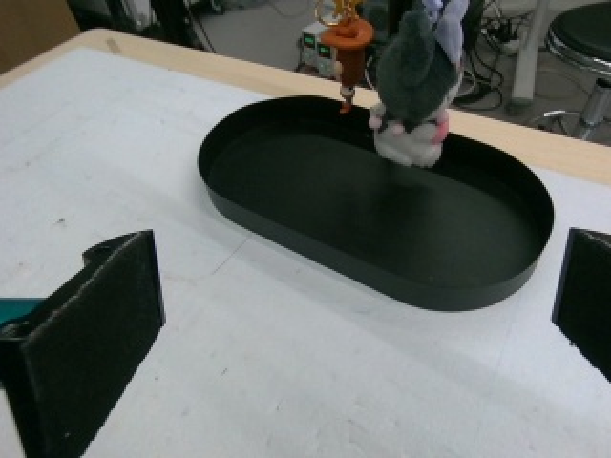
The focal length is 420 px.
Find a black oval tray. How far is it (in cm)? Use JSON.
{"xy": [432, 233], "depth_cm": 32.2}
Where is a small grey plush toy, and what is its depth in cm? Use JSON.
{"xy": [419, 71], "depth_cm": 26.5}
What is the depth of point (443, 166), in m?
0.365
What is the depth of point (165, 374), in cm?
26.6
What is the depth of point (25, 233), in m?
0.362
